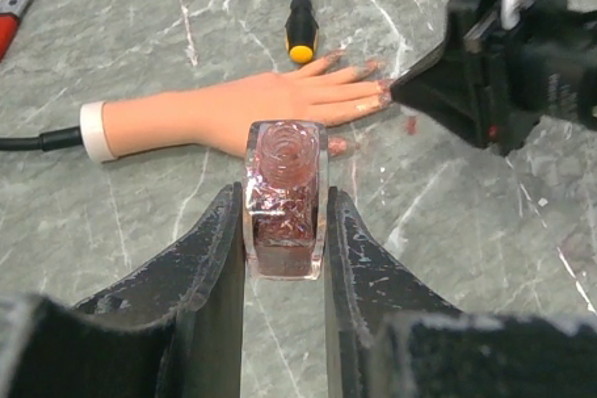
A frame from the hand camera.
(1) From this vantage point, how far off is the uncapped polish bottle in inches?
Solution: 5.2
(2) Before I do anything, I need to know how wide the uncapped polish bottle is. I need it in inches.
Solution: 0.8
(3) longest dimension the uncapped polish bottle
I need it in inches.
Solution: 1.6
